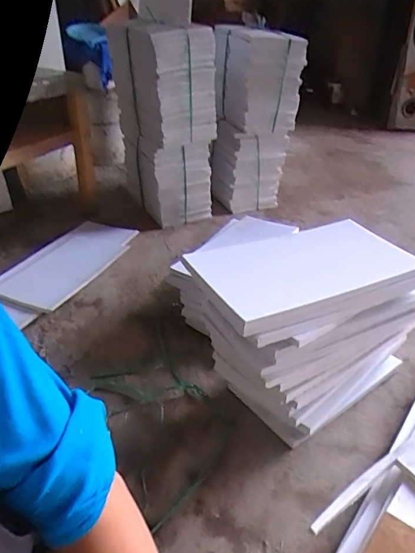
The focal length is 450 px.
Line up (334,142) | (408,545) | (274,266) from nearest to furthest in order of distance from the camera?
(408,545), (274,266), (334,142)

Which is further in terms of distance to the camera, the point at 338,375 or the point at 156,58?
the point at 156,58

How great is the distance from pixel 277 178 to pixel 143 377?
0.82m

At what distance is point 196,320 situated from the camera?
2.919 feet

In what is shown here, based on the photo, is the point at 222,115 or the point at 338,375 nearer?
the point at 338,375

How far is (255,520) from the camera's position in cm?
58.7

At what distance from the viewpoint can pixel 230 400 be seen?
75.5 cm

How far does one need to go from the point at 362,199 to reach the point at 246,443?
1034 mm

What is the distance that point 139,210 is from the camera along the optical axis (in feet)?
4.93

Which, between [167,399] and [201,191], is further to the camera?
[201,191]

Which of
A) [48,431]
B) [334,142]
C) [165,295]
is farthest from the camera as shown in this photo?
[334,142]

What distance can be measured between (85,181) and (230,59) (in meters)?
0.54

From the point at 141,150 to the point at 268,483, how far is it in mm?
954

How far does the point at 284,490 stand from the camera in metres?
0.62

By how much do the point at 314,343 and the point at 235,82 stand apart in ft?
3.03

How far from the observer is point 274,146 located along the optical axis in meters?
1.30

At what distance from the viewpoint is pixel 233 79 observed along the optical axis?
125.7cm

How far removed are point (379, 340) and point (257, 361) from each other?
21.2cm

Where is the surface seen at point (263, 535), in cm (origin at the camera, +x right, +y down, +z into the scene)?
(7.2, 33.0, 57.3)

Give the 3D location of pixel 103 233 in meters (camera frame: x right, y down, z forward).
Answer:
(-0.269, -0.111, 1.189)

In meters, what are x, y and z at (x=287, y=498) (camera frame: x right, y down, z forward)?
(0.110, 0.303, 0.614)

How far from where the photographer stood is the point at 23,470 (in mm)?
243

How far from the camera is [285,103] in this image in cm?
126.2
